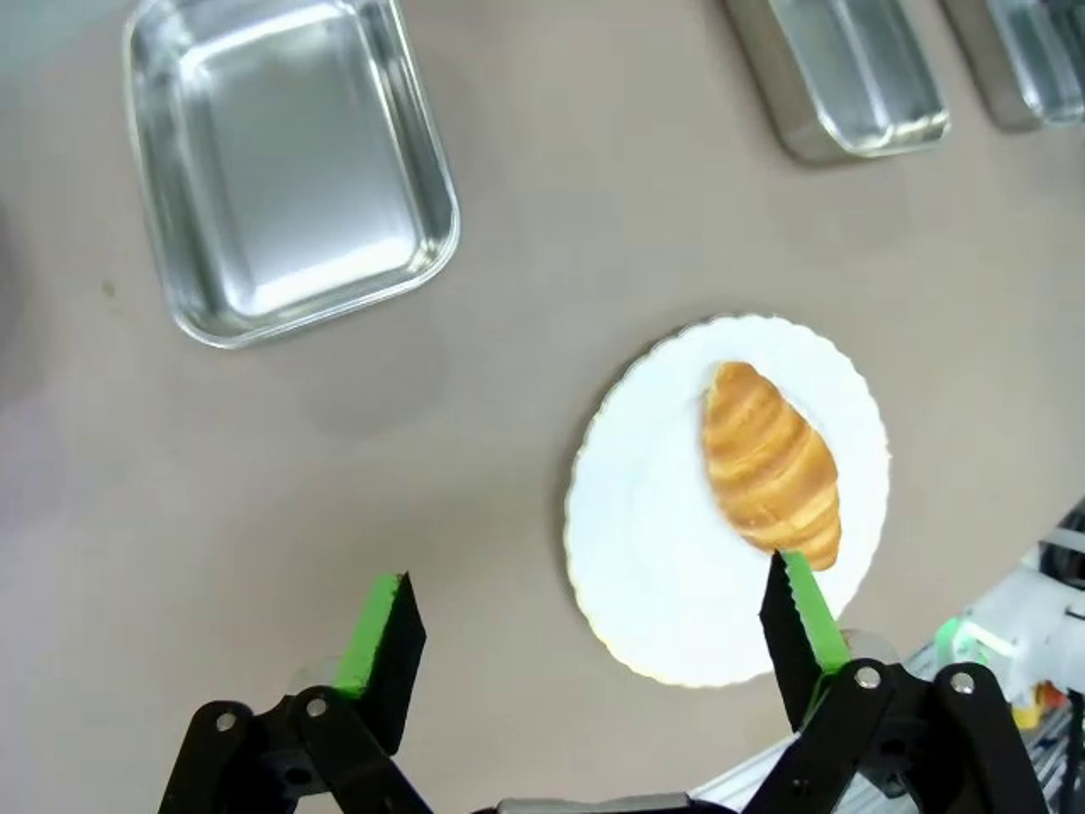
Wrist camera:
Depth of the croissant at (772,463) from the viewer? Maybe 30.7 centimeters.
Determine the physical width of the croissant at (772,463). About 7.0 centimeters, judging by the image.
